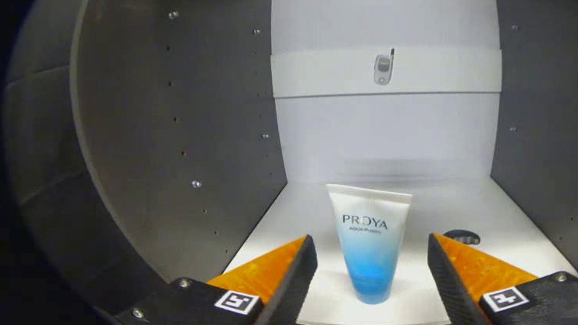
Query: I'm trying to figure out if the white-to-blue cosmetic tube at column 369, row 243 or the cabinet at column 183, row 100 is closer to the camera. Which?
Result: Should be the white-to-blue cosmetic tube.
Query: Distance of the spot at pixel column 492, row 198 from the lens?
Result: I'd say 0.257 m.
Query: Depth reading at the spot at pixel column 553, row 219?
Result: That's 0.144 m.
